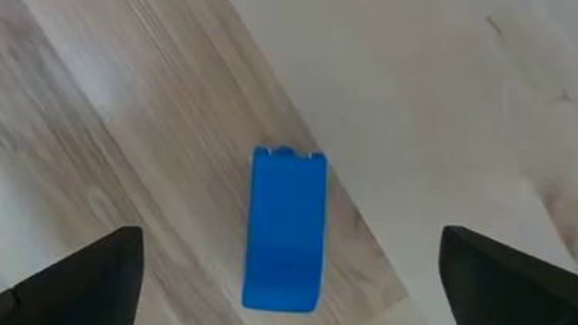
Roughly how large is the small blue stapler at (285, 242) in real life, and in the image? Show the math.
Real size: about 3.8 cm
Edges: (280, 311), (293, 149)
Size in pixels = sqrt((293 - 280)^2 + (311 - 149)^2) = 163 px
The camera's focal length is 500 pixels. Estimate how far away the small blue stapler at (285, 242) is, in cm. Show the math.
Distance = focal length * real size / size in pixels = 500 * 3.8 / 163 = 11.7 cm
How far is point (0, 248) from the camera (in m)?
0.135
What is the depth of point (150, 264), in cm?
13.6
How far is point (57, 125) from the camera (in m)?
0.129
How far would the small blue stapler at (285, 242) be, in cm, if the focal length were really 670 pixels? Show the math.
Distance = focal length * real size / size in pixels = 670 * 3.8 / 163 = 15.6 cm
